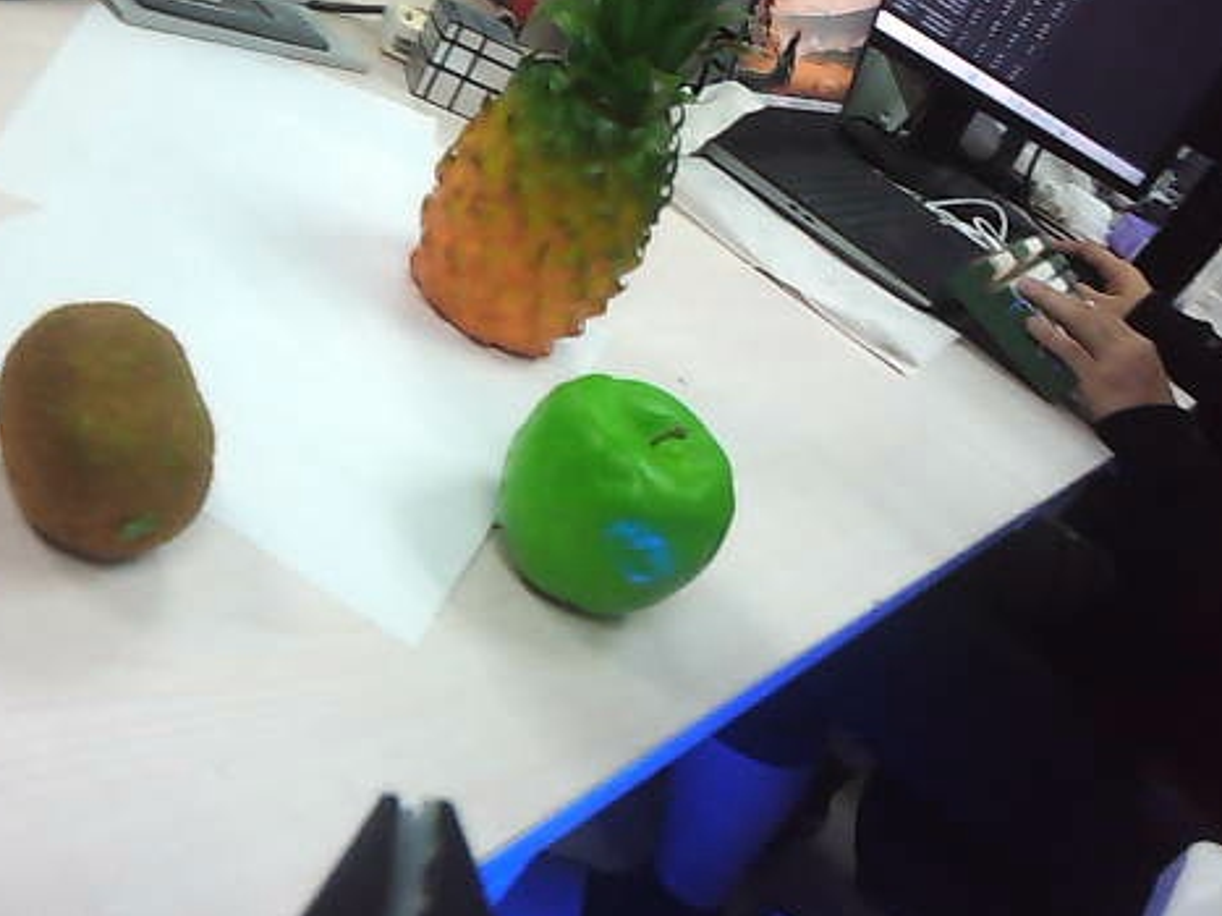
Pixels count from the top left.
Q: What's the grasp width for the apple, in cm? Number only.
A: 7.5
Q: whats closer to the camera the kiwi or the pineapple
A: kiwi
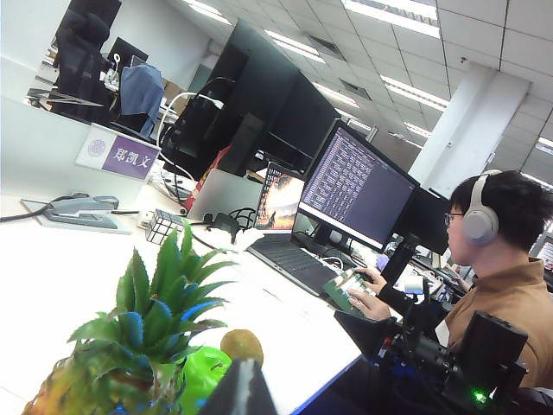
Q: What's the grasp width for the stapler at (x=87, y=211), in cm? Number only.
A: 4.9
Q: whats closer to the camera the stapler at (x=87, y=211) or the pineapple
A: pineapple
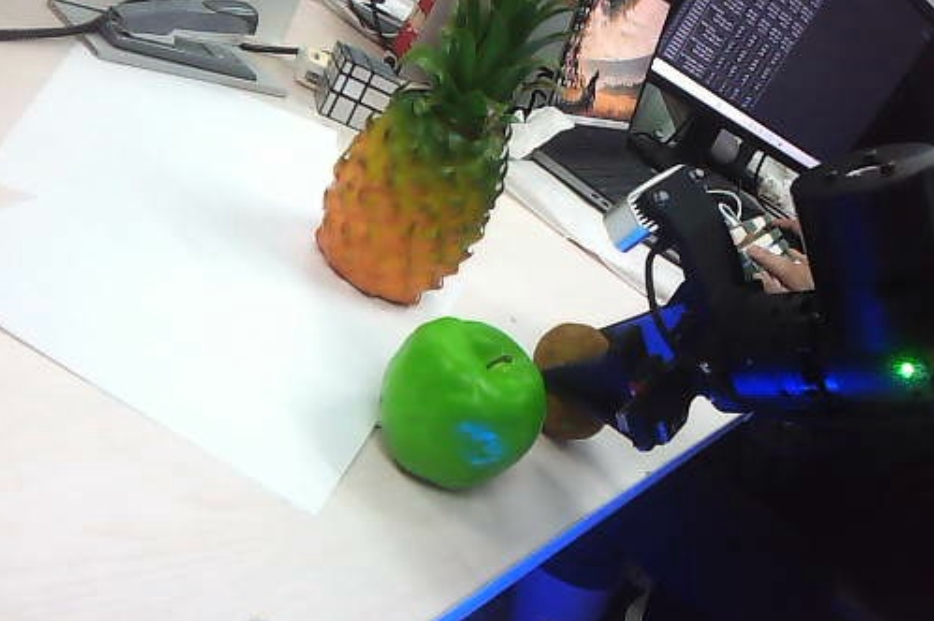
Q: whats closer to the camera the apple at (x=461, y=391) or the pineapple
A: apple
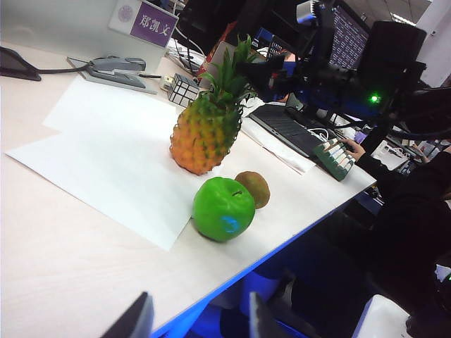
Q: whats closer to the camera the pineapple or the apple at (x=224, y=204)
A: apple
